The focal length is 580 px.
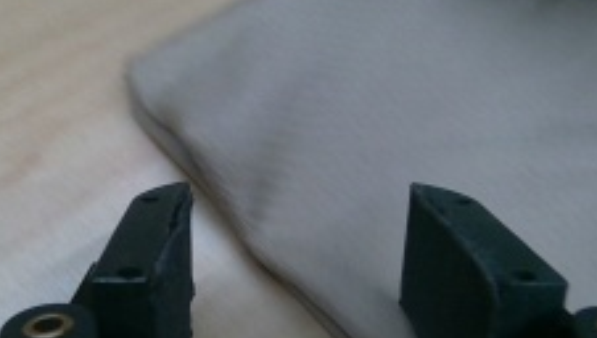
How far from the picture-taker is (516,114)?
0.15m

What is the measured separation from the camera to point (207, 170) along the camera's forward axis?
0.13 metres

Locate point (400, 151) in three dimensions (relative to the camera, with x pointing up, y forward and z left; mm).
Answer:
(4, 138, -23)

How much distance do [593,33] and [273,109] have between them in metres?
0.10

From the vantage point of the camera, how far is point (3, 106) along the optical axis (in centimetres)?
13.0

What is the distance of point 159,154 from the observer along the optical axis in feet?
0.43

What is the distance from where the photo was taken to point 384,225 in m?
0.12

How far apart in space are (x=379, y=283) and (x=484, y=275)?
4.5 centimetres

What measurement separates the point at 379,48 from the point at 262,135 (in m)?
0.04

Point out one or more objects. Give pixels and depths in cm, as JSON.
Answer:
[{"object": "cloth", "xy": [479, 133], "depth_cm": 14.4}]

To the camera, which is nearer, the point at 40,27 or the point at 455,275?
the point at 455,275

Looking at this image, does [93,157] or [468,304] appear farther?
[93,157]

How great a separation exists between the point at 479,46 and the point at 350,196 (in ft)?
0.20

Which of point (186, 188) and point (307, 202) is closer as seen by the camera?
point (186, 188)

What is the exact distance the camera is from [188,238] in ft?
0.30

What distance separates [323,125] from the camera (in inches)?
5.46

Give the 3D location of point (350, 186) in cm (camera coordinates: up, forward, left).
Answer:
(-0.4, 13.1, -1.1)

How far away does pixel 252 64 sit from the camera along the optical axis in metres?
0.14
